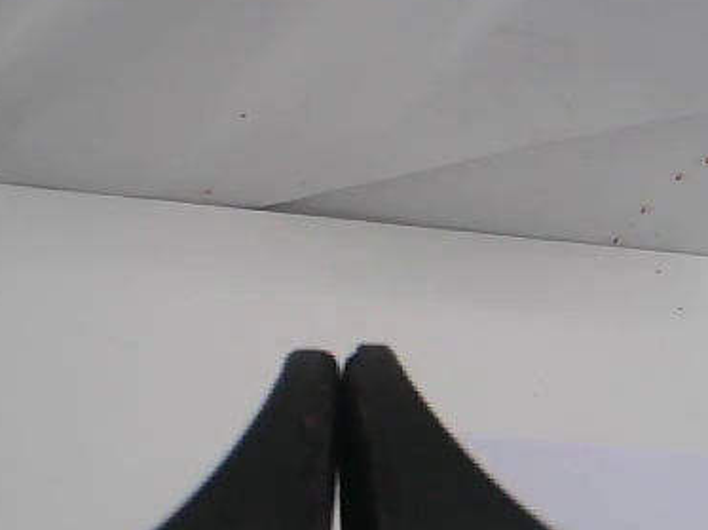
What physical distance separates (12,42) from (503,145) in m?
0.357

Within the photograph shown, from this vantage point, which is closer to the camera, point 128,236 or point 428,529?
point 428,529

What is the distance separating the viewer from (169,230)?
65.9cm

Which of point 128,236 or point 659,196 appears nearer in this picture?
point 128,236

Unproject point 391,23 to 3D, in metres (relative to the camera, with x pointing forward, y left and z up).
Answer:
(0.629, -0.026, 0.165)

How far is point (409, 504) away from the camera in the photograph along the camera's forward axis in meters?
0.080

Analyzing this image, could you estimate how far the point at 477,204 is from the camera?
72.5cm

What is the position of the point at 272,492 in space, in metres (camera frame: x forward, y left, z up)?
(0.082, 0.007, -0.019)

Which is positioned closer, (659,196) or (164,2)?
(164,2)

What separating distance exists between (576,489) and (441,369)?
10.7 cm

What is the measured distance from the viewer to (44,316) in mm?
546

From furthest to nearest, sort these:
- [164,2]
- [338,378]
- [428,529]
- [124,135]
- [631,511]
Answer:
[124,135], [164,2], [631,511], [338,378], [428,529]

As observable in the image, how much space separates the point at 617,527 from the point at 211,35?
0.396 metres

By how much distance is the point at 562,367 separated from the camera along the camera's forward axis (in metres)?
0.581

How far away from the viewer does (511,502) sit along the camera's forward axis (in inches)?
3.27

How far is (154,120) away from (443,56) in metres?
0.212

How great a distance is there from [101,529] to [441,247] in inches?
13.99

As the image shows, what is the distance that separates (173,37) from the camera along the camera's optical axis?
2.064 feet

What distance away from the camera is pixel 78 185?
0.699 metres

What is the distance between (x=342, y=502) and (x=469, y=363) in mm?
470

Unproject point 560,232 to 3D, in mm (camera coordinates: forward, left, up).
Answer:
(742, -163, 26)

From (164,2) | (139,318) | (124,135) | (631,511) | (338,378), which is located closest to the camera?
(338,378)

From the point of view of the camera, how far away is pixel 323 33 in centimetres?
63.2
